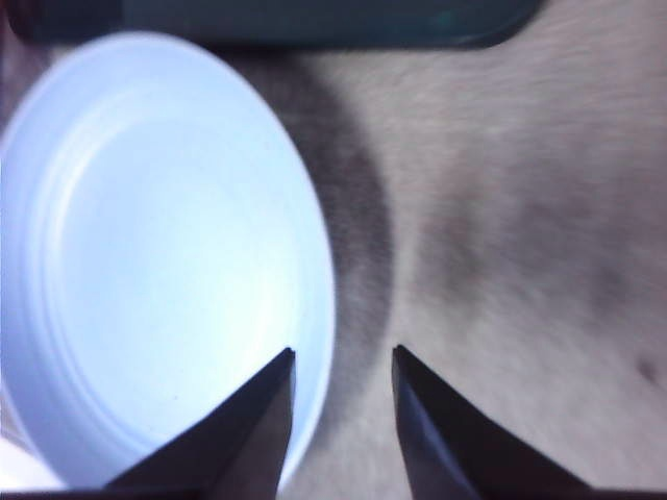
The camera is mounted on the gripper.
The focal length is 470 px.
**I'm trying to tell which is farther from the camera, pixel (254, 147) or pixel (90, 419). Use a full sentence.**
Between pixel (90, 419) and pixel (254, 147), the one that lies farther from the camera is pixel (90, 419).

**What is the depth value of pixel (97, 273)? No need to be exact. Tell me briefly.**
The camera's distance to pixel (97, 273) comes out to 228mm.

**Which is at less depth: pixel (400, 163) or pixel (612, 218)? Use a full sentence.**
Looking at pixel (400, 163) and pixel (612, 218), what sits nearer the lens is pixel (612, 218).

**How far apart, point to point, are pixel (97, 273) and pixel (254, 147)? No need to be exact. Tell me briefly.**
The real-world distance between pixel (97, 273) and pixel (254, 147) is approximately 108mm.

